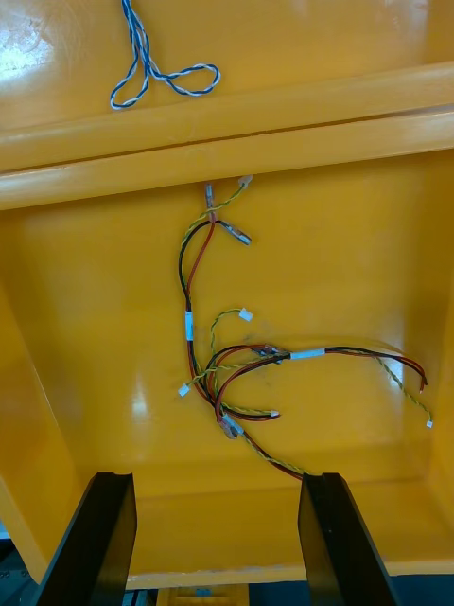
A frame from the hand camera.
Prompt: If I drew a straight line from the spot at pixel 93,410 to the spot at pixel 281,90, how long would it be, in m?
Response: 0.254 metres

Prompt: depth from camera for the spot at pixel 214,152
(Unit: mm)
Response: 152 millimetres

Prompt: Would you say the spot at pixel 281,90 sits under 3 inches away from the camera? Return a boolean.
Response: False

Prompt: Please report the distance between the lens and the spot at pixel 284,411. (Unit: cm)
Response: 28.6 centimetres

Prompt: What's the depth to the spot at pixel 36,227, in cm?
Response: 23.2 centimetres

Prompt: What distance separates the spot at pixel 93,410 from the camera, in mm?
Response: 291 millimetres

